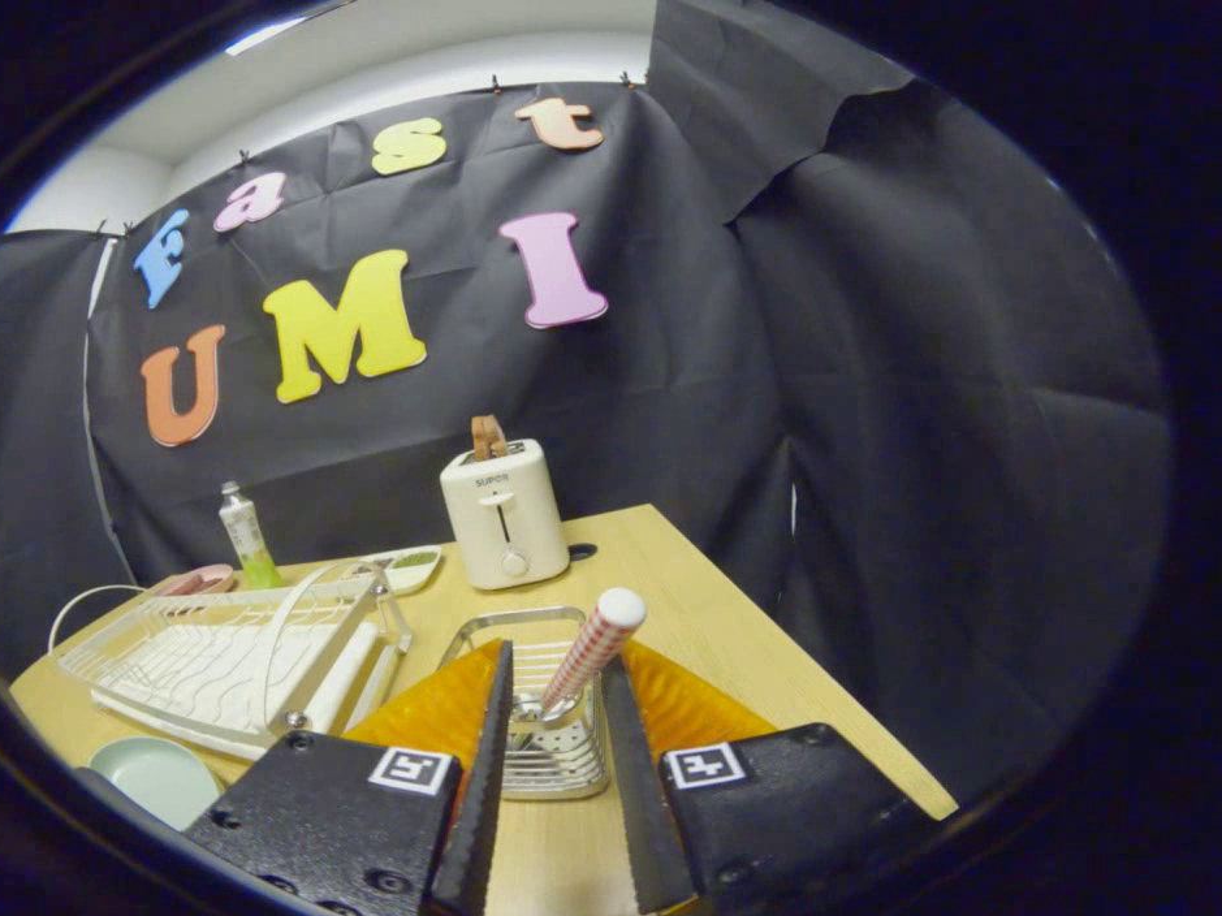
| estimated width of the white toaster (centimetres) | 11.7 |
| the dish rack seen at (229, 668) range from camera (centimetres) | 28.1 |
